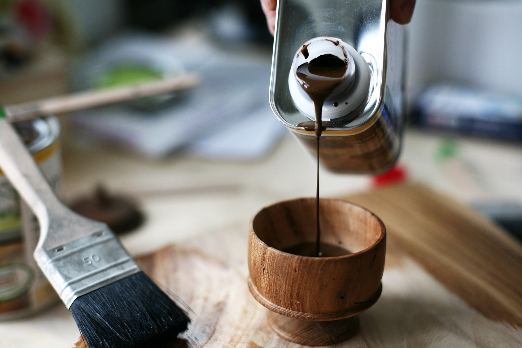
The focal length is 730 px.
Question: Tell me how wide the can spout opening at (325, 69) is. (Unit: cm) Roughly is fine. Tell me briefly.
Answer: About 4 cm across.

Question: Compute the real length of the brown liquid stream at (319, 92). (Unit: cm) Roughly is fine. Tell me briefly.
Answer: Somewhere around 11 cm.

Question: How long is the metal ferrule at (86, 264) physically, in cm? Roughly is fine. Tell me briefly.
Answer: Estimated 5 cm.

